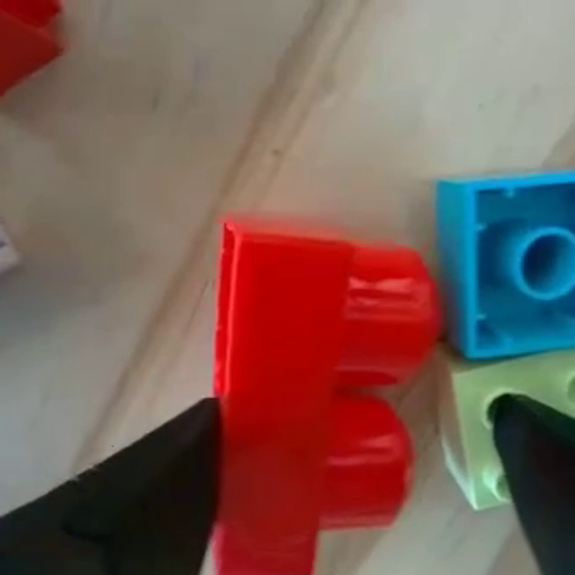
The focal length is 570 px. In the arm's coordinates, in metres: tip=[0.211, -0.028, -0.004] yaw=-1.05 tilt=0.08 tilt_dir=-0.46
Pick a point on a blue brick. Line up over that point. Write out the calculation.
Blue brick: pixel (539, 228)
Where the gripper would land: (367, 418)
Error right in the picture ≈ 0.027 m
Error up in the picture ≈ 0.037 m
Picture right, in the arm's axes = (cos(yaw), sin(yaw)) = (cos(-1.05), sin(-1.05)) = (0.498, -0.867)
Picture up, in the arm's axes = (-sin(yaw), cos(yaw)) = (0.867, 0.498)
Move = error right × picture right + error up × picture up = 0.027 × (0.498, -0.867) + 0.037 × (0.867, 0.498) = (0.046, -0.005) m
New position = tip + move = (0.211, -0.028) + (0.046, -0.005) = (0.257, -0.033) m
Length of the move = √(0.046² + (-0.005)²) = 0.046 m
Lined up before moving (within 0.02 m)? 0.046 ≥ 0.02, so no
